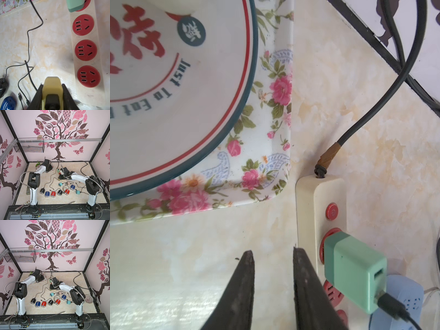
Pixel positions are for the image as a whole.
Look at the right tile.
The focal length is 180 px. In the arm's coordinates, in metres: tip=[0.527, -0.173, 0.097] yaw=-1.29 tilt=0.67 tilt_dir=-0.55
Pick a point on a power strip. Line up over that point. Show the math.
Power strip: at (312, 217)
Spot straight below the gripper: (225, 217)
Gap right in the image ≈ 0.079 m
Gap up in the image ≈ -0.006 m
Image right, in the arm's axes = (cos(yaw), sin(yaw)) = (cos(-1.29), sin(-1.29)) = (0.277, -0.961)
Image up, in the arm's axes = (-sin(yaw), cos(yaw)) = (0.961, 0.277)
Move = gap right × image right + gap up × image up = 0.079 × (0.277, -0.961) + (-0.006) × (0.961, 0.277) = (0.016, -0.078) m
Target = tip + move = (0.527, -0.173) + (0.016, -0.078) = (0.543, -0.251) m
Distance to move = √(0.016² + (-0.078)²) = 0.080 m
Lined up before the move (within 0.02 m)? 0.080 ≥ 0.02, so no
